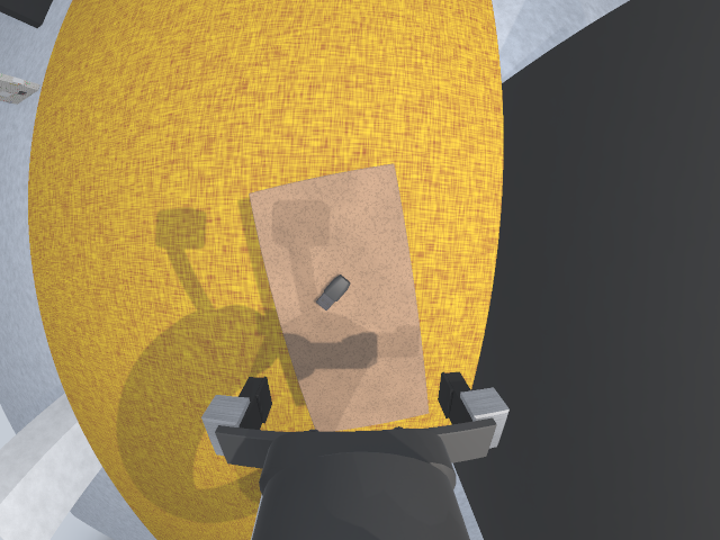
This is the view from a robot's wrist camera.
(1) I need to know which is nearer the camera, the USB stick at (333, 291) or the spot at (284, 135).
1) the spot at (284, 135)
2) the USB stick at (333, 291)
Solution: 2
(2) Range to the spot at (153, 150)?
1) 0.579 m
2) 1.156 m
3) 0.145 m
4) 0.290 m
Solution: 4
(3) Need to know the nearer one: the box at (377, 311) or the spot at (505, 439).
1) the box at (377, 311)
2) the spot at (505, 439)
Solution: 1
